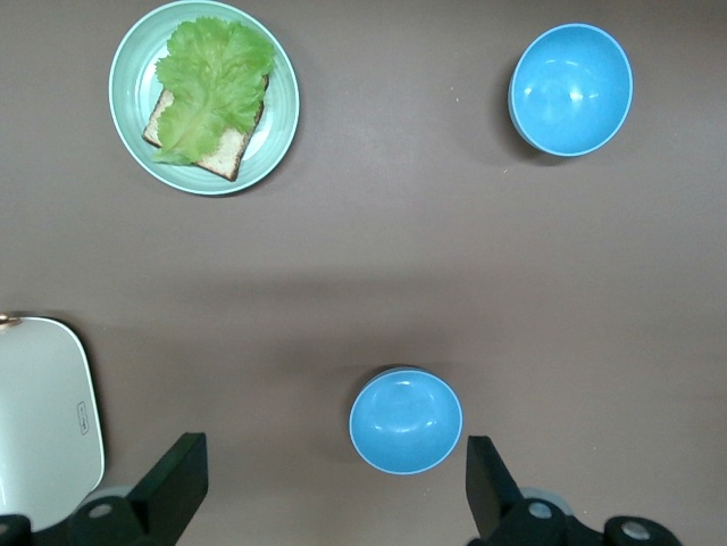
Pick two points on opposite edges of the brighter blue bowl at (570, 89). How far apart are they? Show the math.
Physical size ≈ 13.7 cm
Edge pixels: (570, 24), (570, 156)
Size in pixels = 156 − 24 = 132 px
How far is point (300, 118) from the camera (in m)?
0.502
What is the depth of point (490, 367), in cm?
56.9
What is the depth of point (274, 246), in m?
0.524
